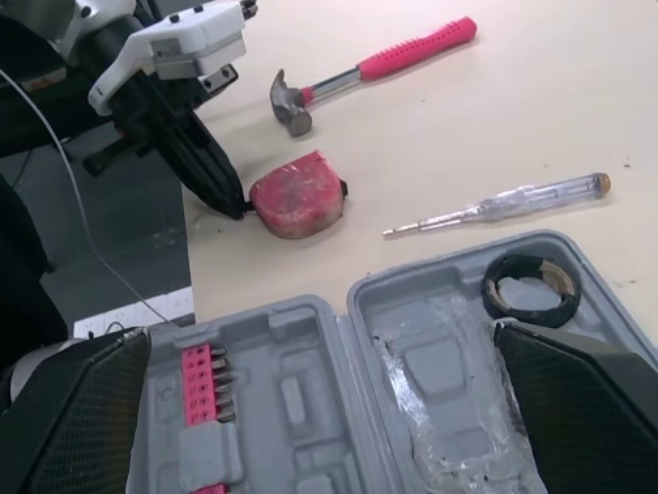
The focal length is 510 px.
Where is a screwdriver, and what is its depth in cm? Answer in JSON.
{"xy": [528, 199], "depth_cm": 30.6}
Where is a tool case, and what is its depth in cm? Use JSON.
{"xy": [371, 450], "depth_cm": 22.7}
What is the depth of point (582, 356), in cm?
7.4
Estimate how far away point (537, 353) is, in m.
0.09
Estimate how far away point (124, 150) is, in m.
0.33
